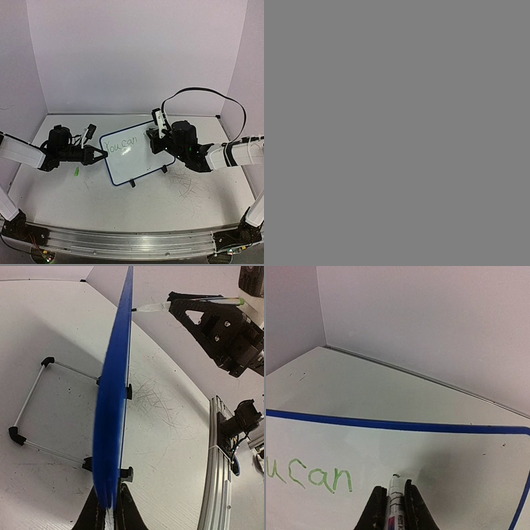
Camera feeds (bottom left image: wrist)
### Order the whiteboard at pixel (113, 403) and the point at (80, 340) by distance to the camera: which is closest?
That would be the whiteboard at pixel (113, 403).

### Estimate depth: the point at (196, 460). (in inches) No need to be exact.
Approximately 16 in.

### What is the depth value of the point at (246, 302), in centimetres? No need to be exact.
Around 17 cm.

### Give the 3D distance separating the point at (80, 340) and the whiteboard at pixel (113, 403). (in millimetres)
They're about 374 mm apart.

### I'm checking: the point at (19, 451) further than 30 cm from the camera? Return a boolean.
false

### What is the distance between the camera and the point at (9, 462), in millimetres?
Somewhere near 167 mm.

